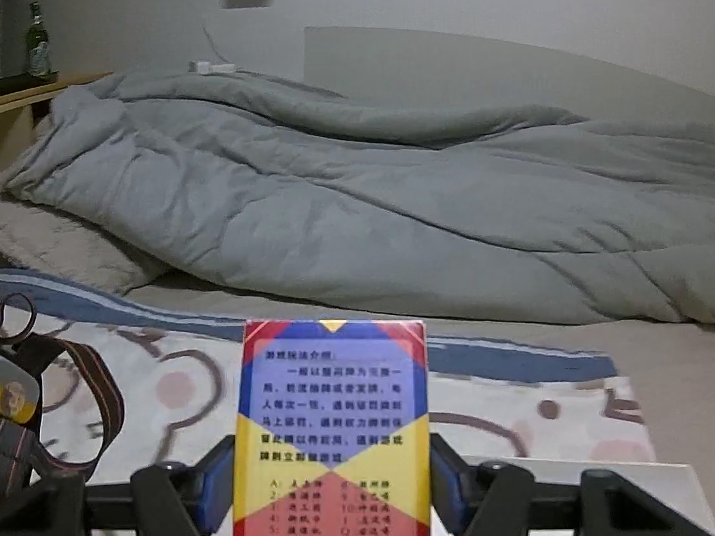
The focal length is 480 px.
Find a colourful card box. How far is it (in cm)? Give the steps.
Location: (331, 493)
Edge pixels: (236, 446), (428, 446)
Span in pixels = 428 - 236 = 192 px
True span ≈ 5.1 cm
Depth = focal length · true span / span in pixels = 480 · 5.1 / 192 = 12.8 cm
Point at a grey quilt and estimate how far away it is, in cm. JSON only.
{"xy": [252, 182], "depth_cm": 73.7}
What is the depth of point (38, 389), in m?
0.199
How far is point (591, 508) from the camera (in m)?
0.072
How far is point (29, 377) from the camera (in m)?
0.193
